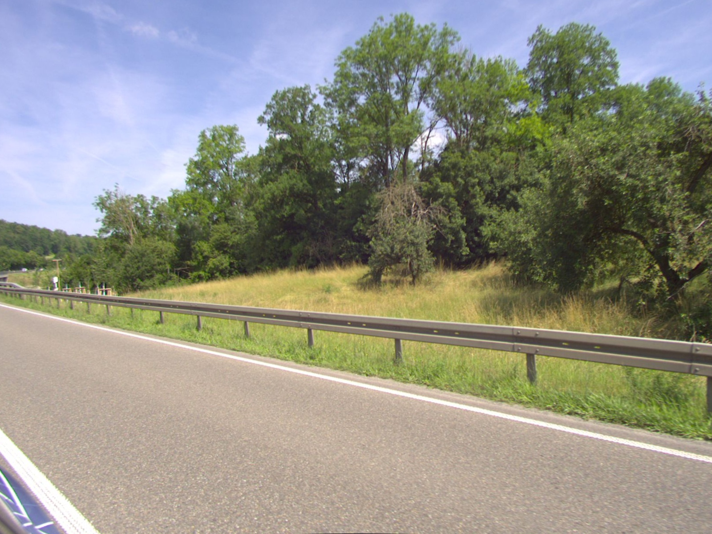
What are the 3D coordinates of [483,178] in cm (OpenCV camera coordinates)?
(933, -625, 3226)

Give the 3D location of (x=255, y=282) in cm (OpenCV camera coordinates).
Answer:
(-1046, 161, 4623)

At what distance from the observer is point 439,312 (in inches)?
737

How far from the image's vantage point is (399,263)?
29.1m

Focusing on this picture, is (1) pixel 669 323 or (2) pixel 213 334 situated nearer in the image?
(2) pixel 213 334

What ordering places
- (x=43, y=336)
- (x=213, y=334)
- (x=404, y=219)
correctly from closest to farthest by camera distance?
(x=213, y=334) → (x=43, y=336) → (x=404, y=219)

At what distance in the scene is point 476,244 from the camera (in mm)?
33580

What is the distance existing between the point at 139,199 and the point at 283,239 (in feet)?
128

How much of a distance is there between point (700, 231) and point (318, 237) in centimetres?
3759

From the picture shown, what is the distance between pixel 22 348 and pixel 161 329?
2853mm

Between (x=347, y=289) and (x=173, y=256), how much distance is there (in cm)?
4506

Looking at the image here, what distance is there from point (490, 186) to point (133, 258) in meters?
52.0

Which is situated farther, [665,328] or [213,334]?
[665,328]

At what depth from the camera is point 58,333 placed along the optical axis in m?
11.9

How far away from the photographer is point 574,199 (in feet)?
44.4

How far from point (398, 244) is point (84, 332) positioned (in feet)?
61.8

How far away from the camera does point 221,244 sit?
56424 mm

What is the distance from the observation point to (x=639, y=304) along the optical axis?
46.5ft

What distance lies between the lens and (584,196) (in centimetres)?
1619

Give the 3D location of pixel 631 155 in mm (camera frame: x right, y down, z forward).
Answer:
(7947, -3125, 12713)

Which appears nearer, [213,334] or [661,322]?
[213,334]

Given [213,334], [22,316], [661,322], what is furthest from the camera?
[22,316]

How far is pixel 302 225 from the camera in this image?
4874cm
